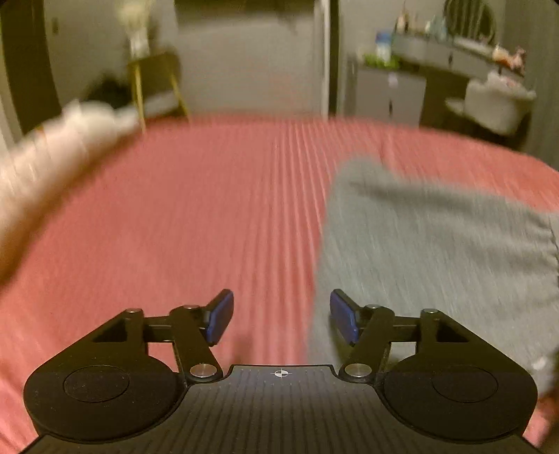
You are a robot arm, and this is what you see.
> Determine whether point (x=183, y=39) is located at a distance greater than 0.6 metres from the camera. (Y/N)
Y.
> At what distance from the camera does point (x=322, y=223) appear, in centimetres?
28.4 centimetres, roughly.
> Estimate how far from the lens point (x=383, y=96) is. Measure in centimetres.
About 118.2 centimetres from the camera.
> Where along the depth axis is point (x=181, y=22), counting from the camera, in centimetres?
Roughly 128.0 centimetres.
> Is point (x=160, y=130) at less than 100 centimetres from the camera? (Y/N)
Y.
